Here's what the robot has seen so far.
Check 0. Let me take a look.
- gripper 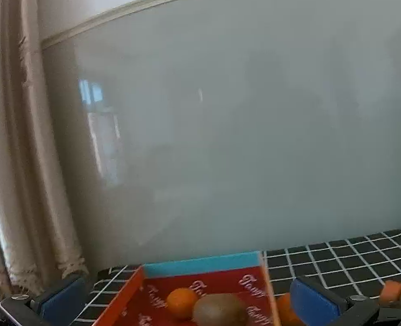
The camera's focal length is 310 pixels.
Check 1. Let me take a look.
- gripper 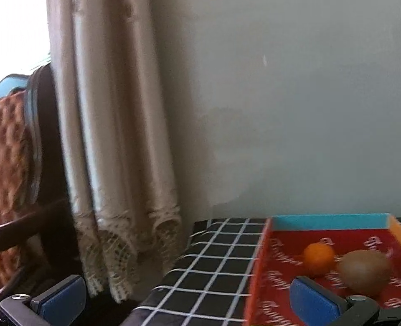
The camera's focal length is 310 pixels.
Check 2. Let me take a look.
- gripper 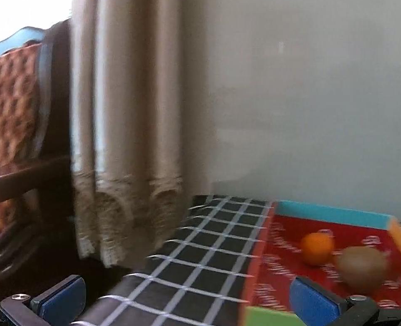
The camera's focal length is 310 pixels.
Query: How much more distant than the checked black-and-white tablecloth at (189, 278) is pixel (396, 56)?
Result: 16.4 cm
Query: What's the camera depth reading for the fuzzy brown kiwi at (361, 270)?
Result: 26.8 cm
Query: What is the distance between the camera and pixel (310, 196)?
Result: 58.1 cm
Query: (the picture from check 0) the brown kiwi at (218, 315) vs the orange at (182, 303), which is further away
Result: the orange
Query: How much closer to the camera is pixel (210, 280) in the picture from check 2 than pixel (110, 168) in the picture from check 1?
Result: 24.5 cm
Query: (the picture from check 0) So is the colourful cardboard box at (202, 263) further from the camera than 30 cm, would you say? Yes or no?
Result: yes
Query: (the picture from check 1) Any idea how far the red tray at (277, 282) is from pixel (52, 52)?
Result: 59.0 cm
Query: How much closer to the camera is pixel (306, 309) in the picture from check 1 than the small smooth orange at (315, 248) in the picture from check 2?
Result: 21.7 cm
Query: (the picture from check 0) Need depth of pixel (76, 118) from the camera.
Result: 65.8 cm
